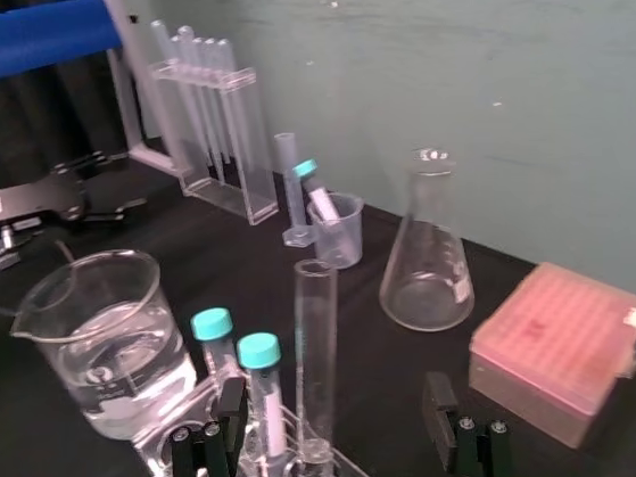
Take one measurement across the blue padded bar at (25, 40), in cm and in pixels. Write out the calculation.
Actual size ≈ 7.2 cm
Endpoints: (19, 9), (31, 68)
Apparent size = √((31 − 19)² + (68 − 9)²) = 60 px
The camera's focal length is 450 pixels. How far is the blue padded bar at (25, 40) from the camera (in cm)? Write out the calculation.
Depth = focal length × actual size ÷ apparent size = 450 × 7.2 ÷ 60 = 54.0 cm
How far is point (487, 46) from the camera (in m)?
0.631
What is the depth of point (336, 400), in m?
0.356
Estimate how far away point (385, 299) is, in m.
0.402
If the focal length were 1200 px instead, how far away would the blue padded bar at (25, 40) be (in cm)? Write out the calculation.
Depth = focal length × actual size ÷ apparent size = 1200 × 7.2 ÷ 60 = 144.0 cm
